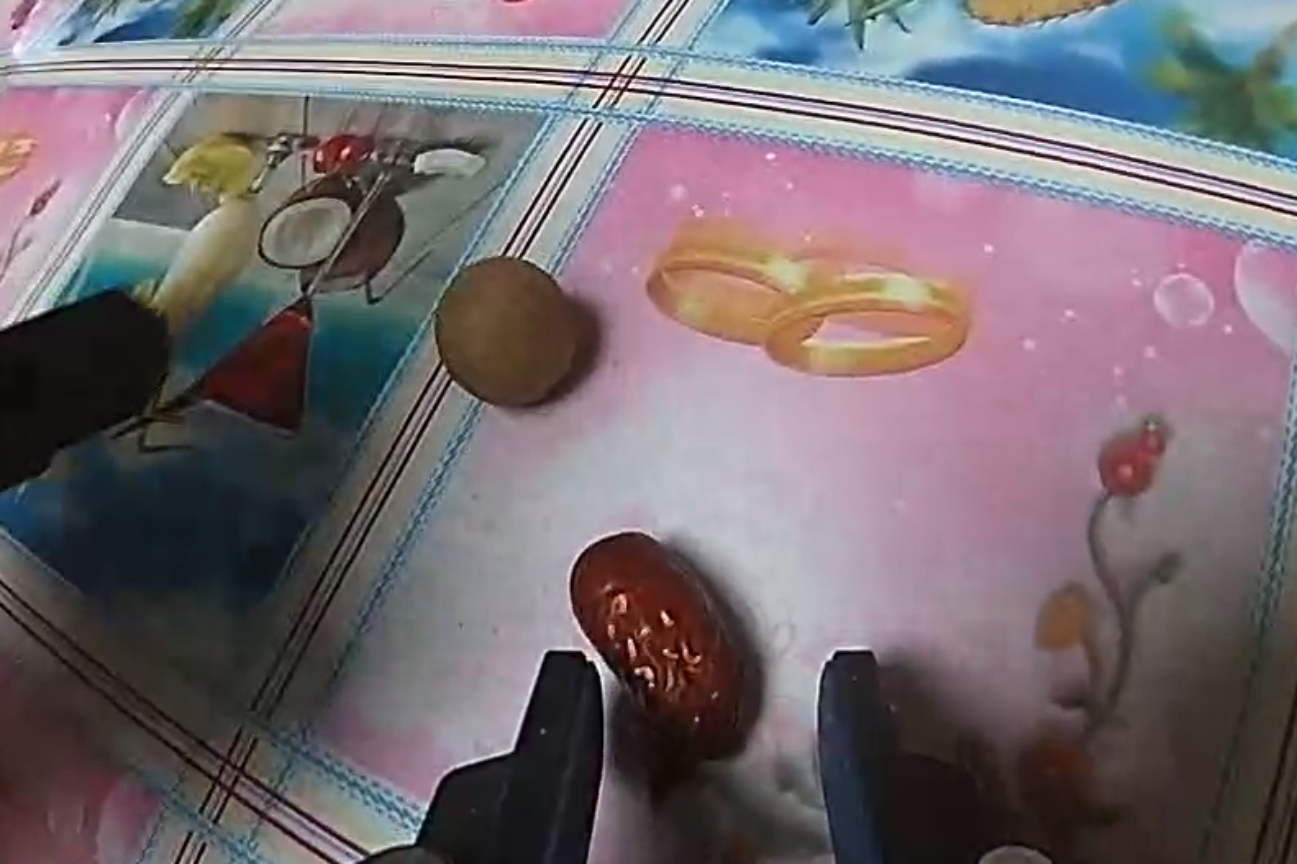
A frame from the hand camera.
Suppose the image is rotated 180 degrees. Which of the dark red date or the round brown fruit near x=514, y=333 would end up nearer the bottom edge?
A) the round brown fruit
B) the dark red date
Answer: A) the round brown fruit
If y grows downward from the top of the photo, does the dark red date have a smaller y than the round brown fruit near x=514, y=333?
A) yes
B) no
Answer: B) no
